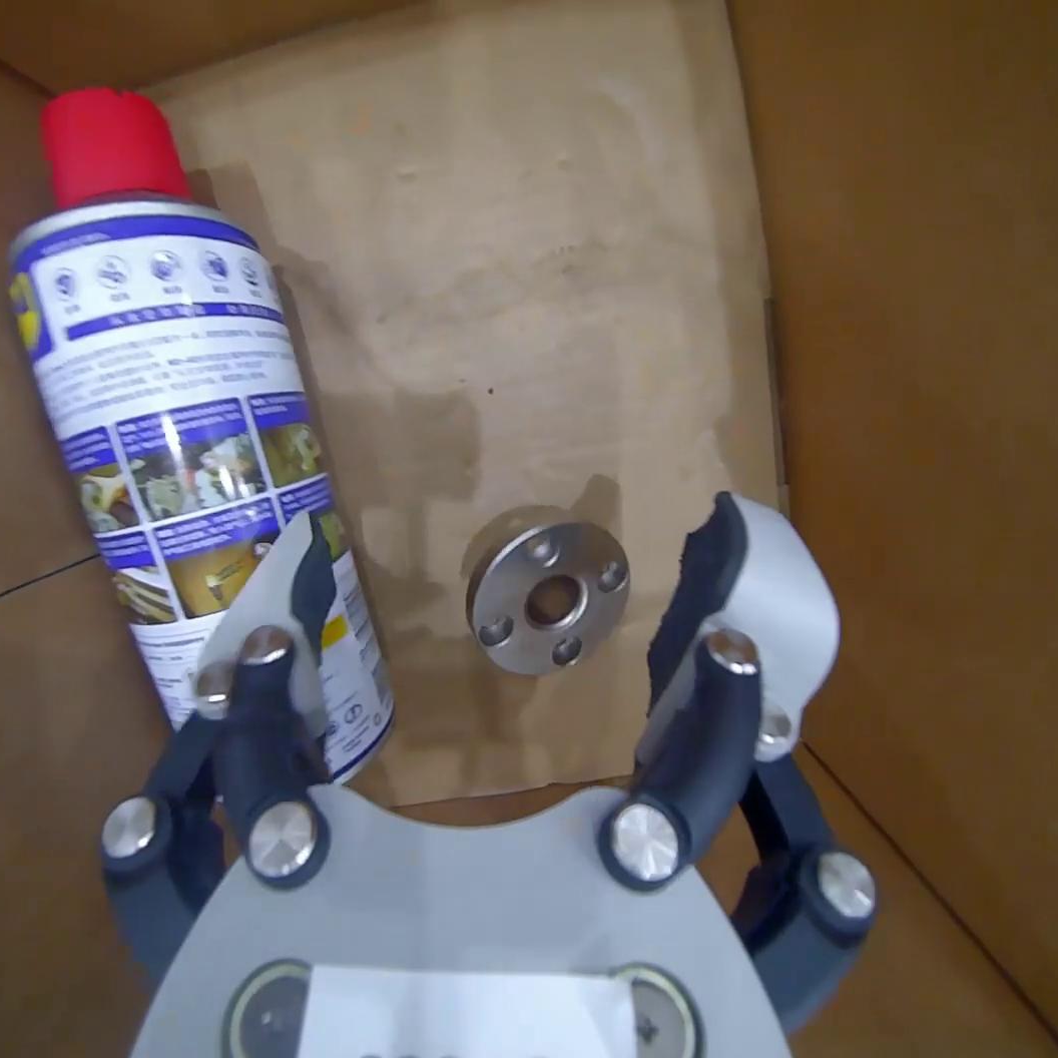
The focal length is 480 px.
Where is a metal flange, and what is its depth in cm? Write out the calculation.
Location: (547, 602)
Opposite edges: (487, 654), (608, 533)
Apparent size = √((608 − 487)² + (654 − 533)²) = 171 px
Real size ≈ 5.6 cm
Distance = focal length × real size ÷ apparent size = 480 × 5.6 ÷ 171 = 15.7 cm
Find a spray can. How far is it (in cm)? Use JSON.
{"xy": [191, 470], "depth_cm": 11.2}
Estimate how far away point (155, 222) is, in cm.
10.4
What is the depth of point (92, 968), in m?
0.103
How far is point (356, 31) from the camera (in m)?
0.141
